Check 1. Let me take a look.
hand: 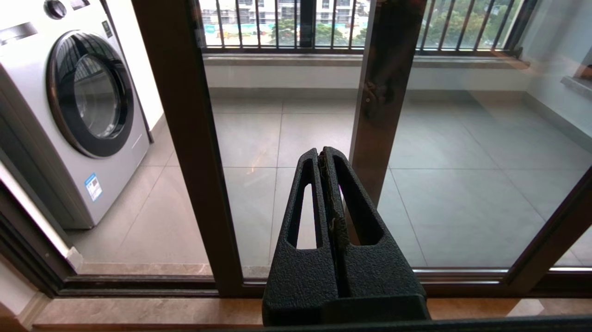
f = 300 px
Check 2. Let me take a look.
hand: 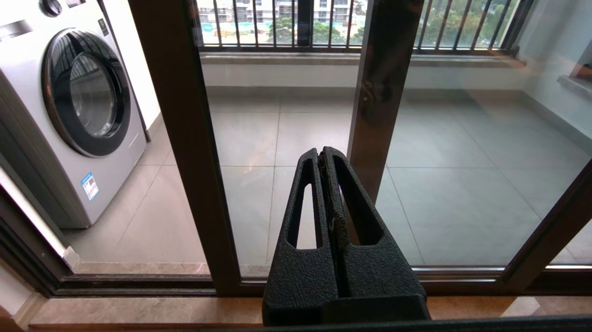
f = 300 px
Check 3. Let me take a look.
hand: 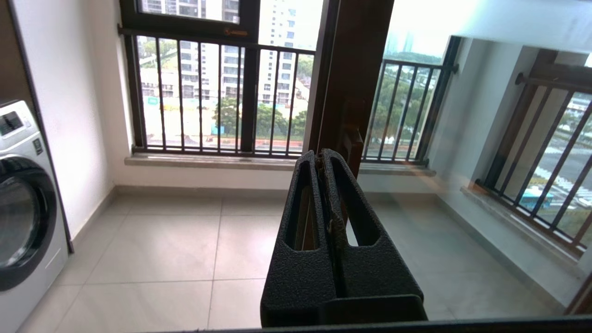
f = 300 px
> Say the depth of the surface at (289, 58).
Approx. 211.5 centimetres
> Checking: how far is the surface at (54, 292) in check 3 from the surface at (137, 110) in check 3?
Approx. 119.9 centimetres
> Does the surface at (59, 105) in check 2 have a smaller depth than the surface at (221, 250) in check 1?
Nope
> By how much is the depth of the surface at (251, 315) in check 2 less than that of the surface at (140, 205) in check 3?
112.5 centimetres
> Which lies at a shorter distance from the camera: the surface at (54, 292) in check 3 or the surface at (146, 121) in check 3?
The surface at (54, 292) in check 3
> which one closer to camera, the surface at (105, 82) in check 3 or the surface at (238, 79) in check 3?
The surface at (105, 82) in check 3
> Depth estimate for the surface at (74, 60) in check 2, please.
Approx. 100.8 centimetres
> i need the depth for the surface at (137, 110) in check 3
Approx. 205.9 centimetres
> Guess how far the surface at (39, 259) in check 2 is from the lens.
Approx. 91.2 centimetres
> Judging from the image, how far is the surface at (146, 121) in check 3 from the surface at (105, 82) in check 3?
Approx. 41.7 centimetres
